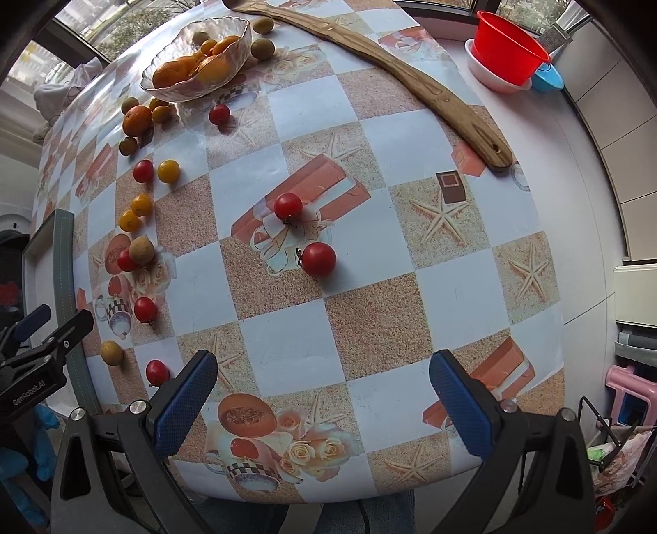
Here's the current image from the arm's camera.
1. Is the surface at (427,486) farther from the camera than the surface at (127,268), or is it the other way around?
Farther: the surface at (127,268)
2. does the surface at (237,348) sit further than 7 cm away from the lens
Write 1 for yes and 0 for no.
1
3. How far is the checkered tablecloth at (370,312) from me, looking through this camera? Report lengths in centimeters.
That's 17.0 cm.
4. Please tell me the depth of the surface at (334,318) as seen from the camera. Report lengths in centimeters.
Close to 17.3 cm.
5. the surface at (151,250) further from lens than the surface at (476,321)
Write 1 for yes and 0 for no.
1
6. What is the depth value of the surface at (278,202)? Report lengths in centimeters.
The depth is 16.4 cm.
